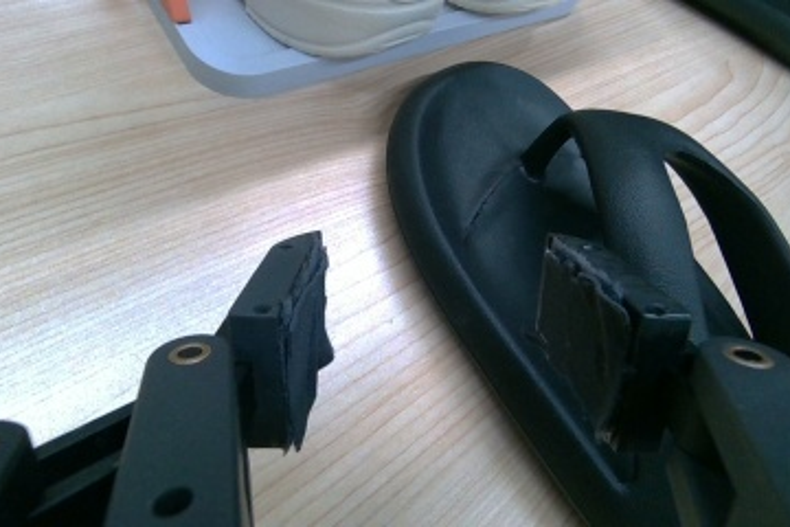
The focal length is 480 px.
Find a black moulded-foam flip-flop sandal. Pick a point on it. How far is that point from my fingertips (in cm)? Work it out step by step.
Where the fingertips would meet: pixel (428, 272), depth ≈ 11.2 cm
Black moulded-foam flip-flop sandal: pixel (532, 189), depth ≈ 19.9 cm
Forward = object depth − fingertip depth = 19.9 − 11.2 = 8.7 cm
Right of the fingertips ≈ 5.1 cm
Down from the fingertips ≈ -3.3 cm
Distance = √(forward² + right² + down²) = √(8.7² + 5.1² + (-3.3)²) = 10.6 cm
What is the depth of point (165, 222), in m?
0.160
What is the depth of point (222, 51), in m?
0.182
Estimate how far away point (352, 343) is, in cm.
16.3
